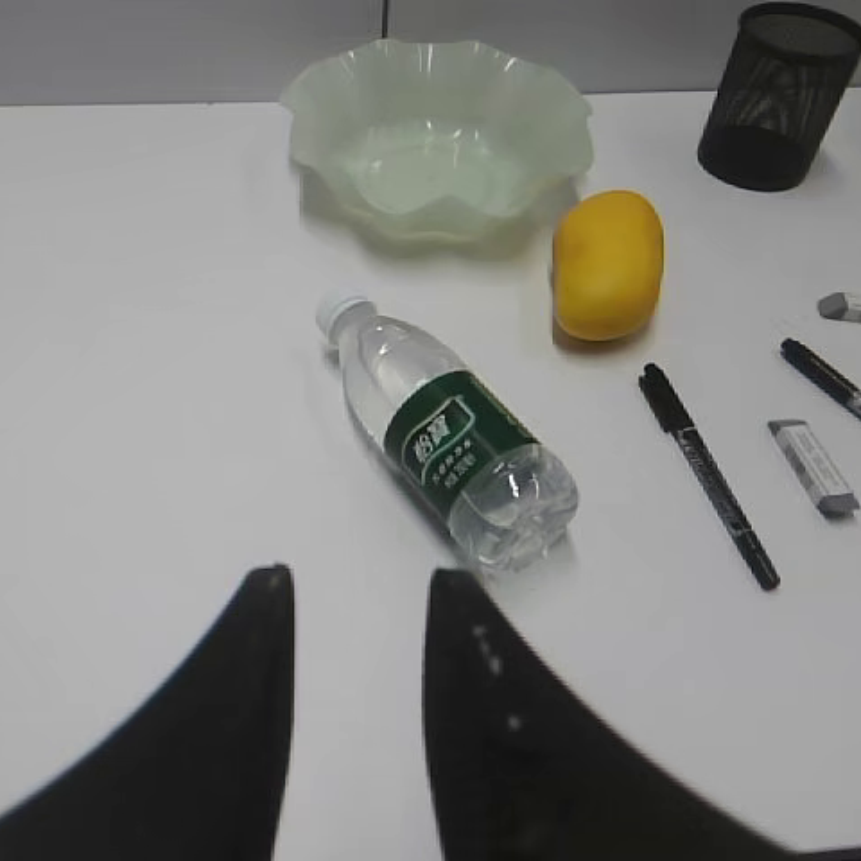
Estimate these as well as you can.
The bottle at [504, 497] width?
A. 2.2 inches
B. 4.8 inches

A. 2.2 inches

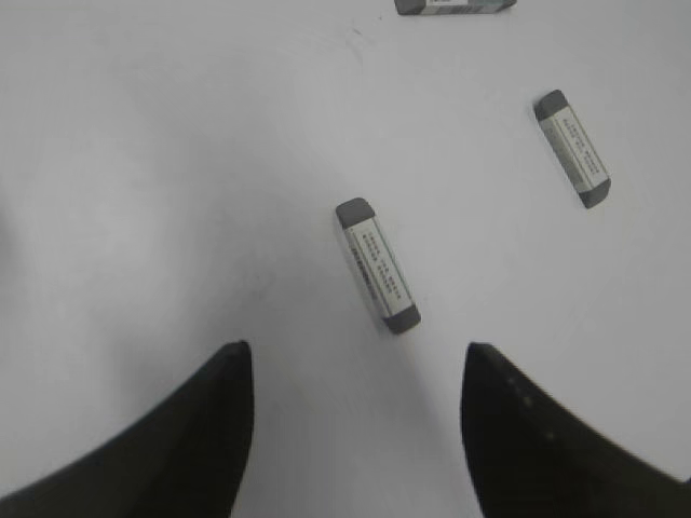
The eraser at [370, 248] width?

0.7 inches

